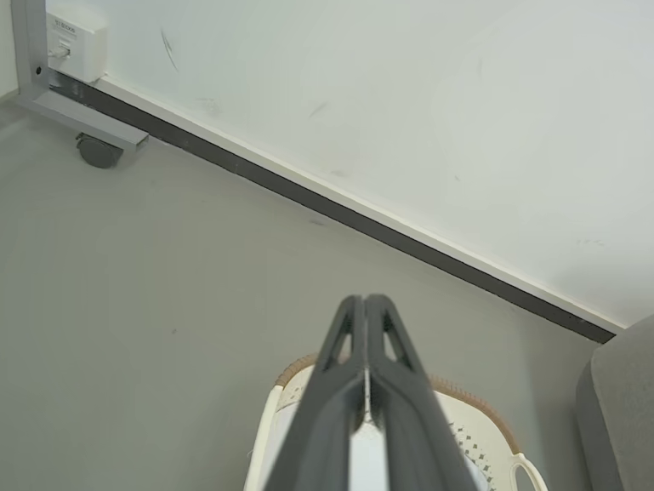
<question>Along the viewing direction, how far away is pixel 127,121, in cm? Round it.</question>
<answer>81</answer>
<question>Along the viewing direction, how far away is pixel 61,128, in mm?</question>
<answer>754</answer>
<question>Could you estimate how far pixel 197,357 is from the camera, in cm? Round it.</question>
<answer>55</answer>
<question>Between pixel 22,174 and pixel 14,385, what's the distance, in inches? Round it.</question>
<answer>14</answer>
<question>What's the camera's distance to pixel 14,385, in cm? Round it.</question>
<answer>45</answer>
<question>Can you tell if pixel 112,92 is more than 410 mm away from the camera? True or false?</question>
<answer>True.</answer>
